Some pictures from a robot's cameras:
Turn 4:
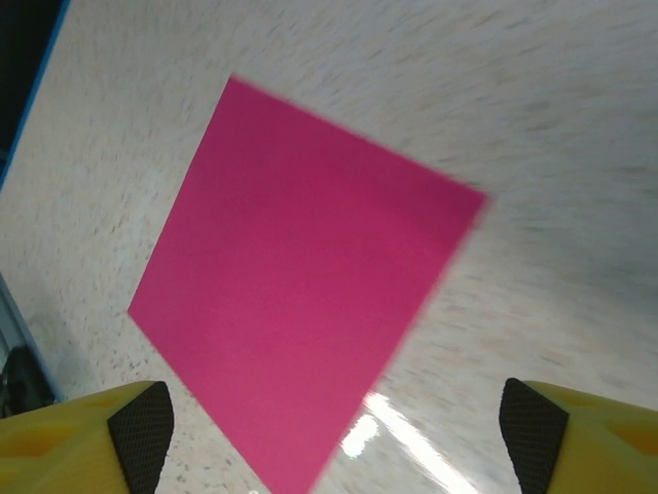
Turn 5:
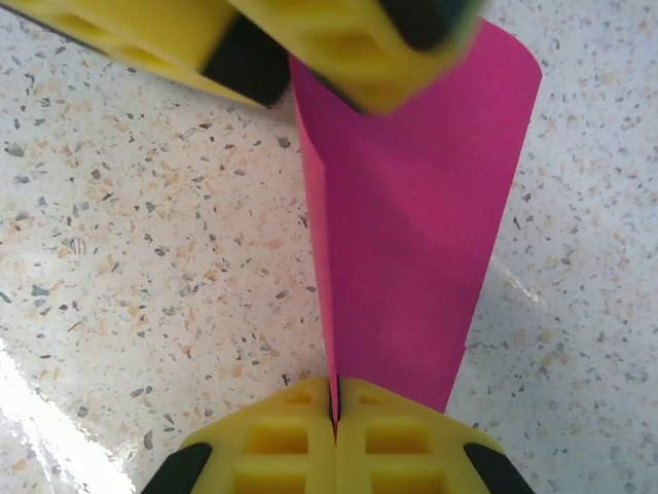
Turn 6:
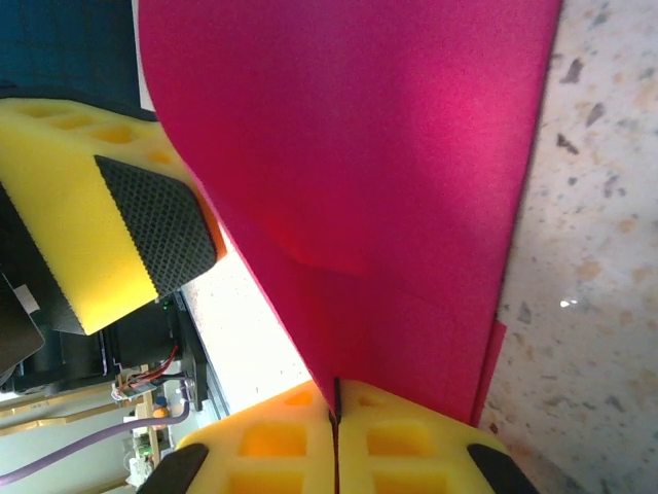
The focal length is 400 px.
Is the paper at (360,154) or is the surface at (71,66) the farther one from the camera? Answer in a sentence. For the paper at (360,154) versus the surface at (71,66), the deeper object is the surface at (71,66).
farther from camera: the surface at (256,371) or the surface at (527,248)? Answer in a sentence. Depth comparison of the surface at (256,371) and the surface at (527,248): the farther is the surface at (256,371).
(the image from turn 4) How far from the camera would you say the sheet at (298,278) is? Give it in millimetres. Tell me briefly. The scene depth at the sheet at (298,278) is 221 mm.
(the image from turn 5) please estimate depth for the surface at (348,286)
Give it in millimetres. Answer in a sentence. The surface at (348,286) has a depth from the camera of 114 mm.
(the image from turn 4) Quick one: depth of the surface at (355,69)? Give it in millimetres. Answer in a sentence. The estimated depth of the surface at (355,69) from the camera is 214 mm.
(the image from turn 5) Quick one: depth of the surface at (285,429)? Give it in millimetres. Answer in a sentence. The estimated depth of the surface at (285,429) from the camera is 69 mm.
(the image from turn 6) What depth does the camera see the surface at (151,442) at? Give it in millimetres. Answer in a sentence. Looking through the camera, the surface at (151,442) is about 2158 mm away.
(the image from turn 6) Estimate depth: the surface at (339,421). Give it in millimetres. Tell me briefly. The surface at (339,421) sits 69 mm from the camera.
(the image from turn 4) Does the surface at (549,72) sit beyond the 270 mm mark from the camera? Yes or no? No.
